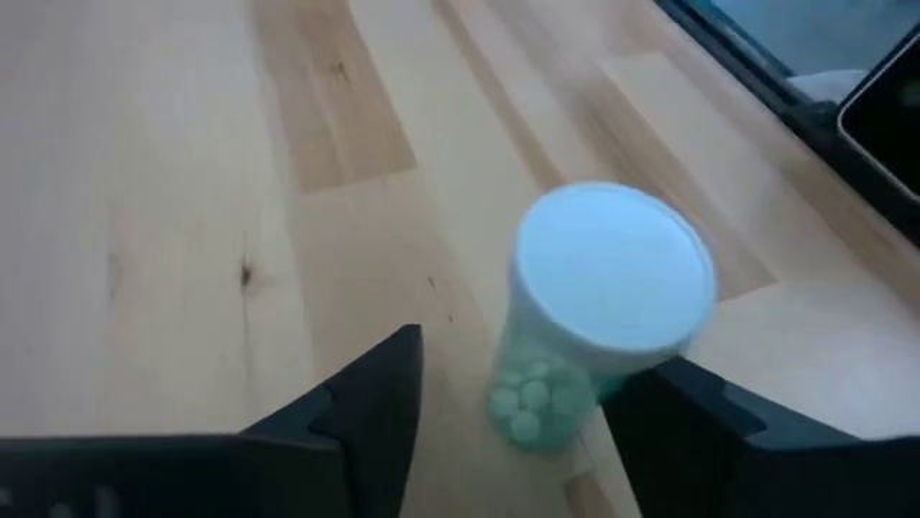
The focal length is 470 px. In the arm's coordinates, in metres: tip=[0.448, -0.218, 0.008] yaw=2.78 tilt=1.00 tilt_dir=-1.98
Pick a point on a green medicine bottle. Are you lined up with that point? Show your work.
Green medicine bottle: at (582, 338)
Spot straight below the gripper: (503, 358)
Error right in the picture ≈ -0.001 m
Error up in the picture ≈ -0.026 m (as if seen from straight overhead; perspective puts the point's pixel above the landing spot)
Picture right, in the arm's axes = (cos(yaw), sin(yaw)) = (cos(2.78), sin(2.78)) = (-0.935, 0.354)
Picture up, in the arm's axes = (-sin(yaw), cos(yaw)) = (-0.354, -0.935)
Move = error right · picture right + error up · picture up = -0.001 · (-0.935, 0.354) + (-0.026) · (-0.354, -0.935) = (0.010, 0.024) m
Target = tip + move = (0.448, -0.218) + (0.010, 0.024) = (0.458, -0.194) m
Distance to move = √(0.010² + 0.024²) = 0.026 m
Lined up (within 0.02 m)? 0.026 ≥ 0.02, so no
